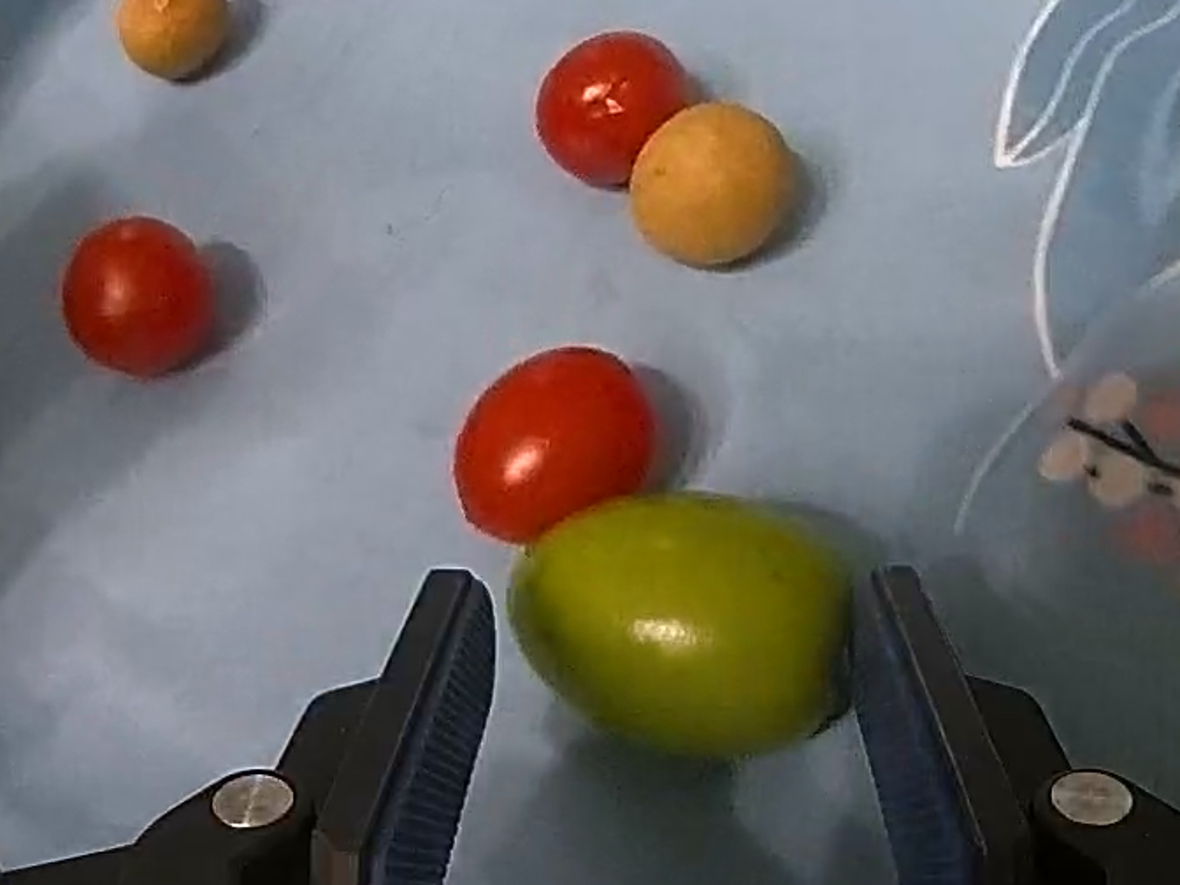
Question: From this photo, how wide is the yellow fruit at (710,187)?
A) 23.6 centimetres B) 11.2 centimetres C) 2.5 centimetres D) 5.3 centimetres
Answer: C)

Question: For the green fruit at (690,622) and the yellow fruit at (710,187), whose distance to the camera is larger?
A) the green fruit B) the yellow fruit
Answer: B)

